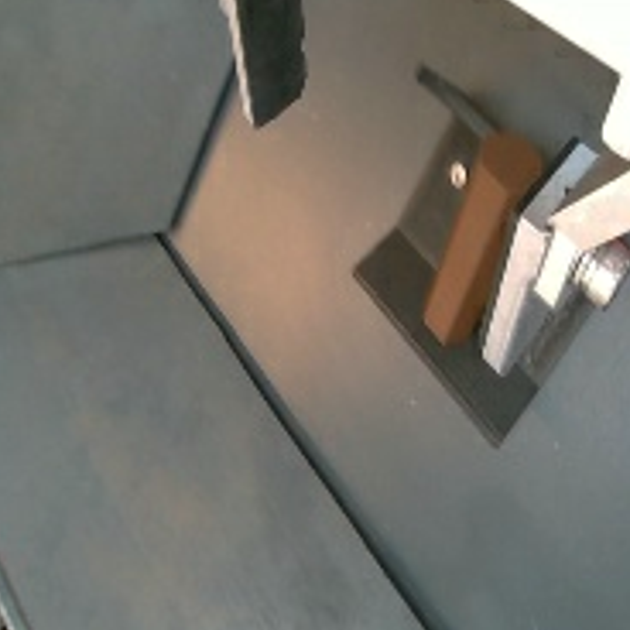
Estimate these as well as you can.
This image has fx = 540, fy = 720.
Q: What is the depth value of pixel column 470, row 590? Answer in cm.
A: 34.9 cm
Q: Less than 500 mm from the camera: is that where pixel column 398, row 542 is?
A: yes
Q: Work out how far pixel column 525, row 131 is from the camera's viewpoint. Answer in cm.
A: 30.7 cm
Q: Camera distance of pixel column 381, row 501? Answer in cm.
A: 38.2 cm
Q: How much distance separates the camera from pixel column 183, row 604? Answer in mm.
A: 374 mm
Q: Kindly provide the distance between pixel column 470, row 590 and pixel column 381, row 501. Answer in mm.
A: 74 mm
